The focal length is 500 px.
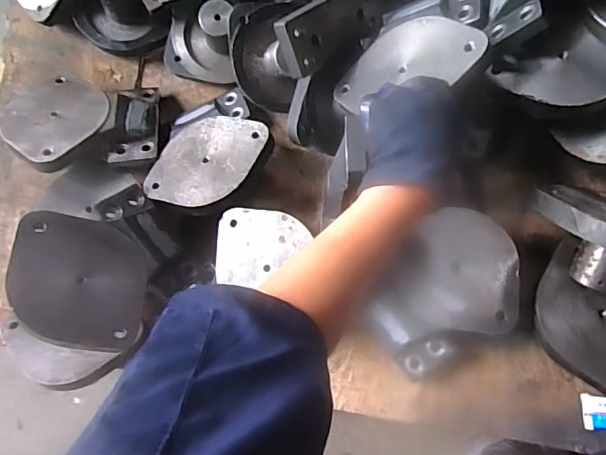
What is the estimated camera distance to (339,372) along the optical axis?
0.619m

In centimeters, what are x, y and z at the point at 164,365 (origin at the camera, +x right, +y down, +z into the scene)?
(-7.0, 6.9, 25.1)

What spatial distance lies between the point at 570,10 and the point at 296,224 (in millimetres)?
375

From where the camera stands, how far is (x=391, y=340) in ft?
1.920

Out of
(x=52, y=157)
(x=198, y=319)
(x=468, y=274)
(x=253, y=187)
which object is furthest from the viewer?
(x=253, y=187)

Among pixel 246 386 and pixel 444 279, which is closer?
pixel 246 386

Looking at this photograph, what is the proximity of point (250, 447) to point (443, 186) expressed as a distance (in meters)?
0.490

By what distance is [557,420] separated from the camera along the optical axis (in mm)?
576

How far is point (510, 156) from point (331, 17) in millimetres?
276

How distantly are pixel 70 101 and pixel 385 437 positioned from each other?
644mm

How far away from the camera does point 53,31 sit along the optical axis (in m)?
0.719

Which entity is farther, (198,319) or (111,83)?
(111,83)

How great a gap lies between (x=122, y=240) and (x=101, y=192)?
9.7cm

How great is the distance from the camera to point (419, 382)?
59.3 cm

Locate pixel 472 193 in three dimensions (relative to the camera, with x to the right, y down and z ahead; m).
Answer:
(0.214, -0.043, 0.623)

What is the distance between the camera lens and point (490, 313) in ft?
1.735

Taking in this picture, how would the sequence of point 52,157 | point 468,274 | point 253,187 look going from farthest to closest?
point 253,187 > point 52,157 > point 468,274

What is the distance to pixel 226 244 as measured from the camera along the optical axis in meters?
0.598

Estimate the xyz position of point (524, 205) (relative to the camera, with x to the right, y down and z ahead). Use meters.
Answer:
(0.277, -0.027, 0.615)

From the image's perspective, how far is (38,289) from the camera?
1.656 ft

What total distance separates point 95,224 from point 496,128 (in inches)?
19.11

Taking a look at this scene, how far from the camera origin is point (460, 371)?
1.928 feet

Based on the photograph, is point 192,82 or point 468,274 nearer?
point 468,274
